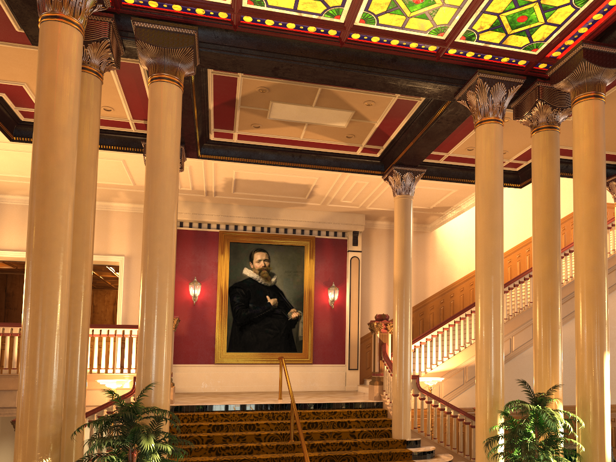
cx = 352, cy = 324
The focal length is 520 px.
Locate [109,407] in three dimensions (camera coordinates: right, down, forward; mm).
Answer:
(-3785, 1325, 8310)

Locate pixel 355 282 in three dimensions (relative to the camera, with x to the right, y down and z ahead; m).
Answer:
(0.17, -1.15, 14.34)

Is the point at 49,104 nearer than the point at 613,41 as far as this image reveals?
Yes

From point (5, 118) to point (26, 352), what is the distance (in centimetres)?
573

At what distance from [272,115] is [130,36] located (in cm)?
274

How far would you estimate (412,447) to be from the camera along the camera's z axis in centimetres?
934

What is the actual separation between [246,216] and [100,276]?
16.8 ft

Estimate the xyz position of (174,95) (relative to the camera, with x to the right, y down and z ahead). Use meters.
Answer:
(-1.93, -2.48, 5.67)

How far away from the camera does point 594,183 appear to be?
5.92 meters

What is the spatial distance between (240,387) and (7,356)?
18.0 ft

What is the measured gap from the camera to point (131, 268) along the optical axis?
13287 mm

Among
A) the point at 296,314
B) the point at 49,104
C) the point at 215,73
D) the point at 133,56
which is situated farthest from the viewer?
the point at 296,314

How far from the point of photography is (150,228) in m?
5.51

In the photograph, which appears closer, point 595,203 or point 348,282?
point 595,203

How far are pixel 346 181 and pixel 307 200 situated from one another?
1.68 metres

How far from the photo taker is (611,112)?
320 inches

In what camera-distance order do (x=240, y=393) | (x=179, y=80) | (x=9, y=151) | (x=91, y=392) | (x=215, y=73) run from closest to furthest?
(x=179, y=80)
(x=215, y=73)
(x=91, y=392)
(x=9, y=151)
(x=240, y=393)

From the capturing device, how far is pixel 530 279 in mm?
11752

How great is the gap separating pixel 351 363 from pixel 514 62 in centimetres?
889

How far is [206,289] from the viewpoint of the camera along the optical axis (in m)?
13.5

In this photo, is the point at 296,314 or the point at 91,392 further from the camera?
the point at 296,314

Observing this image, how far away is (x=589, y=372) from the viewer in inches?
228

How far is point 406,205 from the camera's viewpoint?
380 inches
